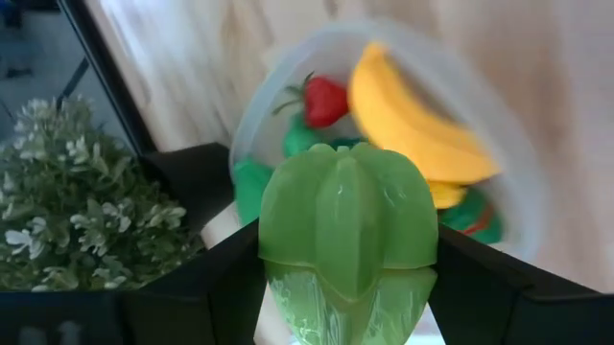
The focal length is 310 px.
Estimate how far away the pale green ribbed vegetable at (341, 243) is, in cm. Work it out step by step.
True size: about 5.0 cm
Edge pixels: (259, 243), (437, 243)
Size in pixels = 437 - 259 = 178 px
Depth = focal length * true size / size in pixels = 310 * 5.0 / 178 = 8.7 cm
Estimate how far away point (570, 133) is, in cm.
15.3
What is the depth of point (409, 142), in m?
0.164
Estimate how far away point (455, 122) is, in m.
0.149
